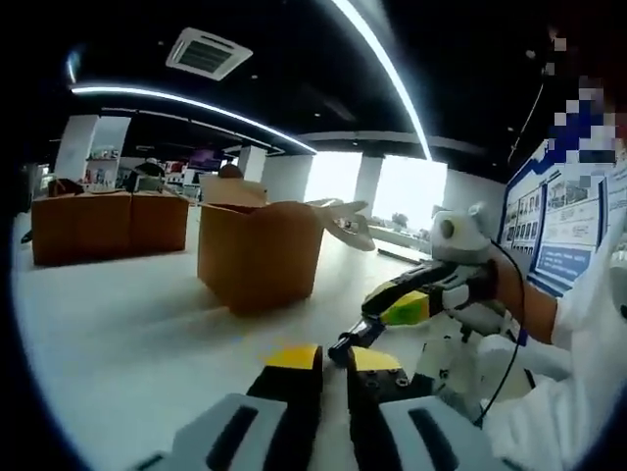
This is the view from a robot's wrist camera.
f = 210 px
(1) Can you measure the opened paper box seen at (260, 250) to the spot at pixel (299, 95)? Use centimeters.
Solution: 376.5 cm
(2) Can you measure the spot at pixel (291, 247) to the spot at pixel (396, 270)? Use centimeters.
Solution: 31.2 cm
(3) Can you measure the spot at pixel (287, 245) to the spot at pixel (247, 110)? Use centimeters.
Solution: 458.6 cm
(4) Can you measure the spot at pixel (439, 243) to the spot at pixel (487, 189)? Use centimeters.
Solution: 473.0 cm
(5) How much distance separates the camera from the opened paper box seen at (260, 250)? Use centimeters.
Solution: 15.4 cm
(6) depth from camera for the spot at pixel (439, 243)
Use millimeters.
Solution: 240 mm
